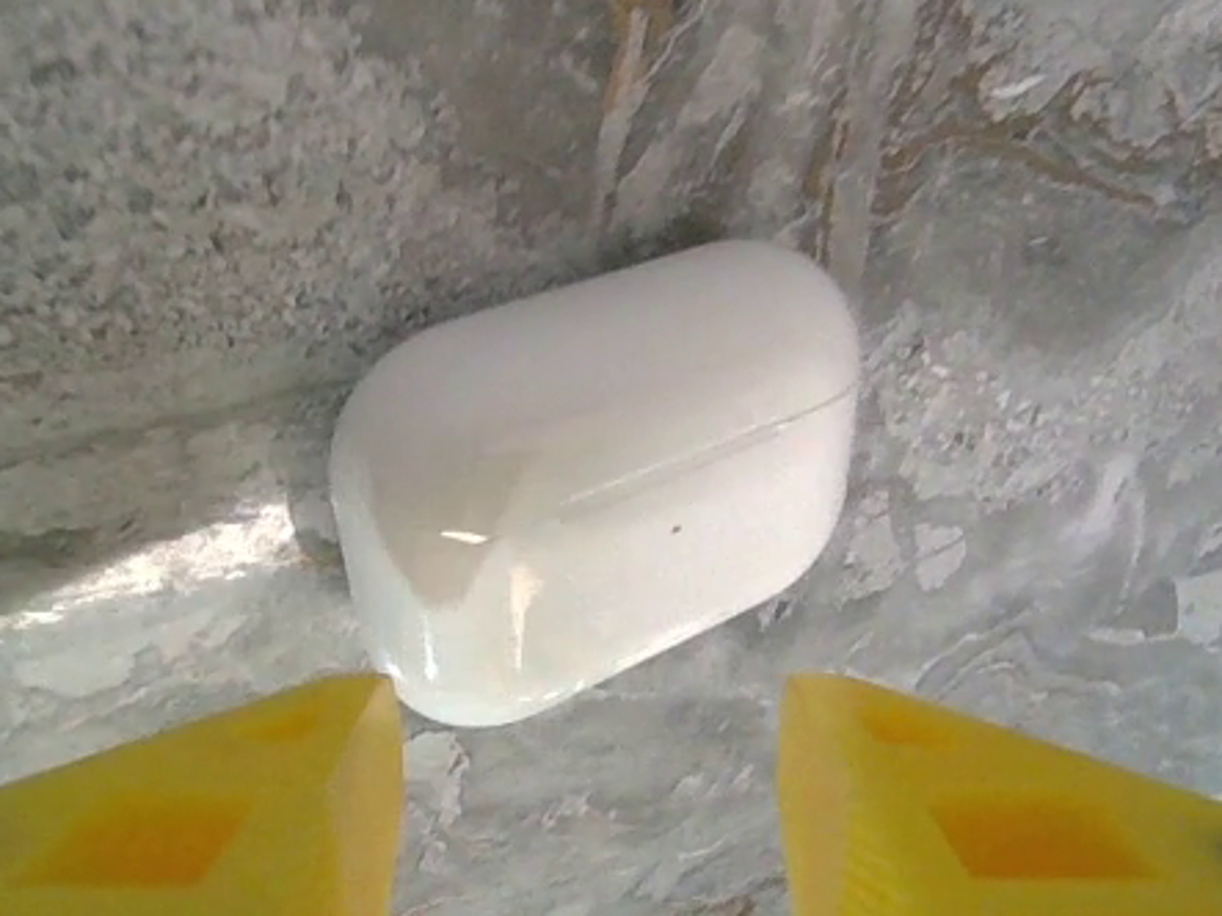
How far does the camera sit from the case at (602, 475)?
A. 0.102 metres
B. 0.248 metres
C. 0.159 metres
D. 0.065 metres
A
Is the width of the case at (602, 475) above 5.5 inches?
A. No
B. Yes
A
